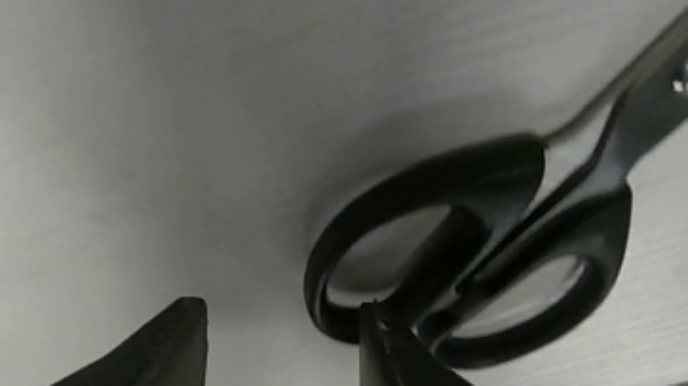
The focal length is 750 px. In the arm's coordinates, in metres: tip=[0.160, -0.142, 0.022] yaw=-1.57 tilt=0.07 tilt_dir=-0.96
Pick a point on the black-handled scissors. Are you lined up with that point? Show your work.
Black-handled scissors: at (496, 236)
Spot straight below the gripper: (278, 262)
Error right in the image ≈ 0.043 m
Error up in the image ≈ 0.014 m
Image right, in the arm's axes = (cos(yaw), sin(yaw)) = (cos(-1.57), sin(-1.57)) = (0.001, -1.000)
Image up, in the arm's axes = (-sin(yaw), cos(yaw)) = (1.000, 0.001)
Move = error right * image right + error up * image up = 0.043 * (0.001, -1.000) + 0.014 * (1.000, 0.001) = (0.014, -0.043) m
Goal = tip + move = (0.160, -0.142) + (0.014, -0.043) = (0.174, -0.185) m
Distance to move = sqrt(0.014^2 + (-0.043)^2) = 0.045 m
Lined up (within 0.02 m)? 0.045 >= 0.02, so no
